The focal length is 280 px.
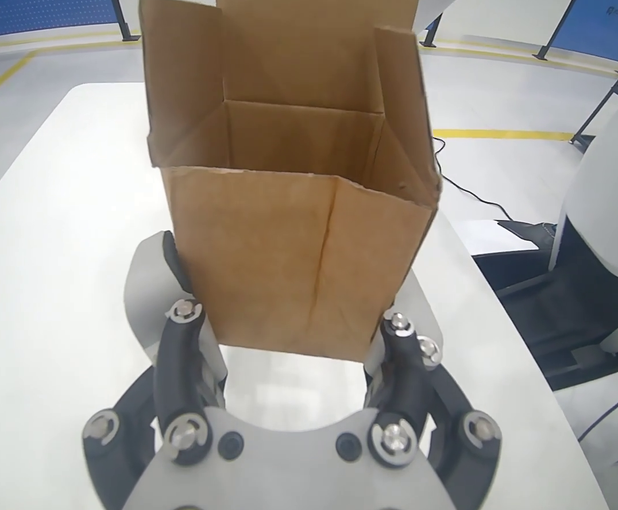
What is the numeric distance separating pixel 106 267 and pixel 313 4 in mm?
289

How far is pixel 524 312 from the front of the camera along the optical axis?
63.6 centimetres

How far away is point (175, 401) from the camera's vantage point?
0.207 ft

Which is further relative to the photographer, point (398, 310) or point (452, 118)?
point (452, 118)

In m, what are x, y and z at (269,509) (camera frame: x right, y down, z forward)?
(-0.007, 0.047, 0.048)

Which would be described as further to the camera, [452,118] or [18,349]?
[452,118]

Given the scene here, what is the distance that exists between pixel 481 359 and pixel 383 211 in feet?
0.873

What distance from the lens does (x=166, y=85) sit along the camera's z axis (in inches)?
3.10

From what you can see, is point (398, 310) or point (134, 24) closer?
point (398, 310)

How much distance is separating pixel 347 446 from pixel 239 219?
2.46 inches

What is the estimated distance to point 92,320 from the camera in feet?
0.765

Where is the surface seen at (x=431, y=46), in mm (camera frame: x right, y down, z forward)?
(1326, -2252, 2914)

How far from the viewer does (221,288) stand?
9.7cm

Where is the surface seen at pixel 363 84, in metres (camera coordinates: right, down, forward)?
(0.023, -0.073, 0.116)

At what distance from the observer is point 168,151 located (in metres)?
0.082

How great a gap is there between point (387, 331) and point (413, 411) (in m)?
0.025

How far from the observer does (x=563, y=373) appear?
61.9cm

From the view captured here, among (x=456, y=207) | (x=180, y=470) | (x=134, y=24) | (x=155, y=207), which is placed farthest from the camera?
(x=134, y=24)

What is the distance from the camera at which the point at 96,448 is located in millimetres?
62

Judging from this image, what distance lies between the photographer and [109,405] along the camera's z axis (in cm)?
19.6

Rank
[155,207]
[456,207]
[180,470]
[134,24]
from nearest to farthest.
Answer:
[180,470]
[155,207]
[456,207]
[134,24]

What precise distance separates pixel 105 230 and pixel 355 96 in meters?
0.311

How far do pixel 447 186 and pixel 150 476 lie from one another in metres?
1.630
